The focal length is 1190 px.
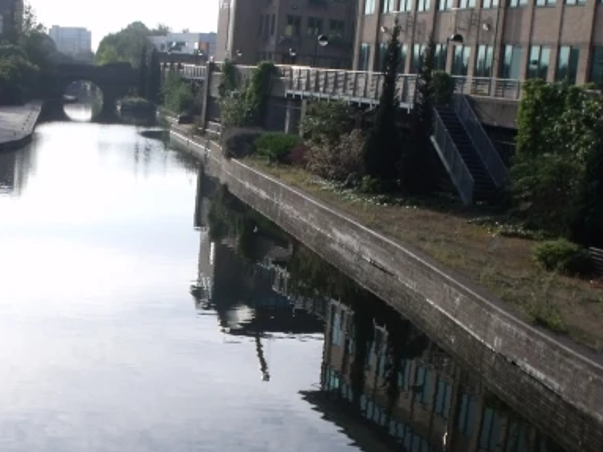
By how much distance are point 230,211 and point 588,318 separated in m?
24.6

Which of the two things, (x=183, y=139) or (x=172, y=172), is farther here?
(x=183, y=139)

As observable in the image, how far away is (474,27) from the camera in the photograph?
157 feet

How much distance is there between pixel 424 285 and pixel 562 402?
760 centimetres

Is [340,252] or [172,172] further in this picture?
[172,172]

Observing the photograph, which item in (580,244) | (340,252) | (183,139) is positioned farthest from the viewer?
(183,139)

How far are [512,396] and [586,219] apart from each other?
8069mm

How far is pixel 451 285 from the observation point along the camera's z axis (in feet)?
79.9

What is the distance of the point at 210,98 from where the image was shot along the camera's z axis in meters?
74.5

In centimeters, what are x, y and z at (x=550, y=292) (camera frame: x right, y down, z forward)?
(479, 129, 2343)

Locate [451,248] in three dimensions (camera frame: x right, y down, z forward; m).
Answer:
(3.52, 0.53, 28.55)

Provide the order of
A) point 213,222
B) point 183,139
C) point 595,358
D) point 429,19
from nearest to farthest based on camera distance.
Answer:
1. point 595,358
2. point 213,222
3. point 429,19
4. point 183,139

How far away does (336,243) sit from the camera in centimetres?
3403

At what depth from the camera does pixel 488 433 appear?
1853cm

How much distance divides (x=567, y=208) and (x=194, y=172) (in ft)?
109

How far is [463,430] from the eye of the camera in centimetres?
1882

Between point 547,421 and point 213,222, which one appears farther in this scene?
point 213,222

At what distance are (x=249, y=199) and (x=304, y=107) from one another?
24.0ft

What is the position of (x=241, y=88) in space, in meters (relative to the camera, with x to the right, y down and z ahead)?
(-3.31, -7.52, 66.09)

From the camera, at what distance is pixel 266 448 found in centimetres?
1713

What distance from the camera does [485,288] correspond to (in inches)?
929

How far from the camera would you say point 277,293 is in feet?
98.0

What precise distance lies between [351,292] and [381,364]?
6872 millimetres
